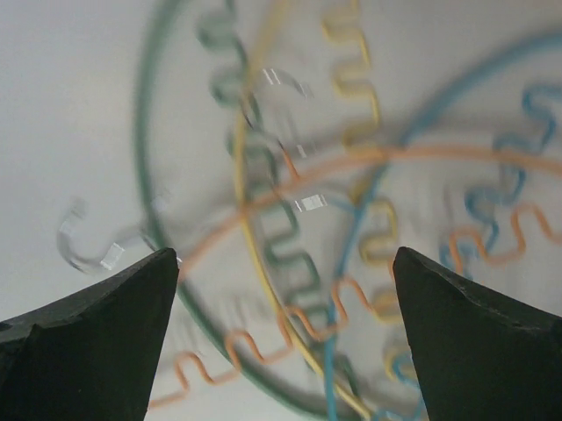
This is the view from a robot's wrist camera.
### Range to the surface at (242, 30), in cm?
The surface at (242, 30) lies at roughly 31.7 centimetres from the camera.

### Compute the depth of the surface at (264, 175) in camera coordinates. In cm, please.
From the lens, the surface at (264, 175) is about 31.9 centimetres away.

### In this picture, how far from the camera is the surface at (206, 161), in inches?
The distance from the camera to the surface at (206, 161) is 12.7 inches.

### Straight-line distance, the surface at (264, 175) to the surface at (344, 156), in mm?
The estimated distance from the surface at (344, 156) to the surface at (264, 175) is 68 millimetres.

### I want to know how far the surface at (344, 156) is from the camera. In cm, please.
The surface at (344, 156) lies at roughly 31.3 centimetres from the camera.

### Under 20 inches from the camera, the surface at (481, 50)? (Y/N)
Y

